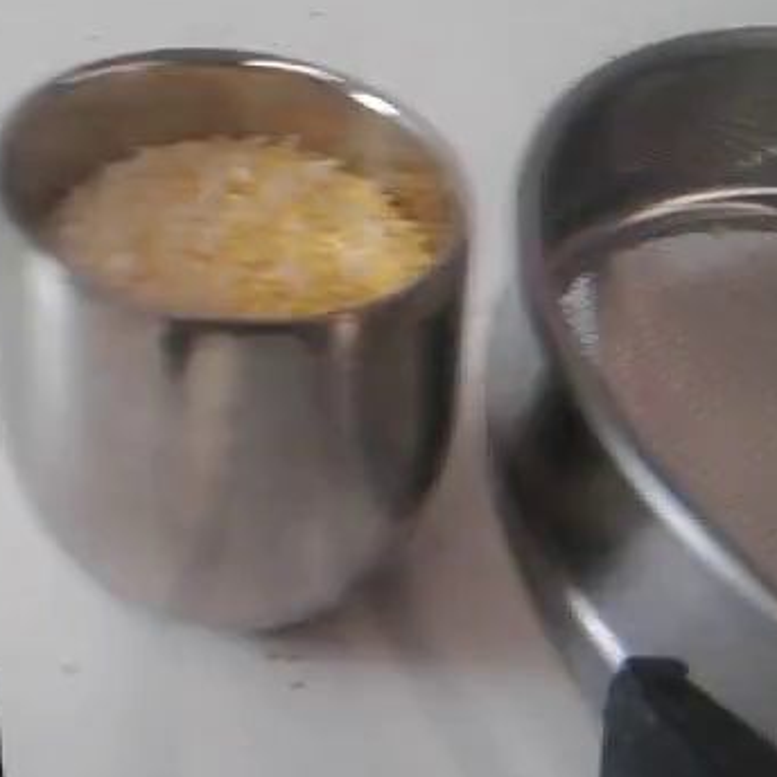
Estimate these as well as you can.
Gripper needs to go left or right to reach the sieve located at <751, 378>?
For the sieve located at <751, 378>, it's right.
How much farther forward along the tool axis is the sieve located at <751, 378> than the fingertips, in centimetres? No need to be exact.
I'd say 13 centimetres.
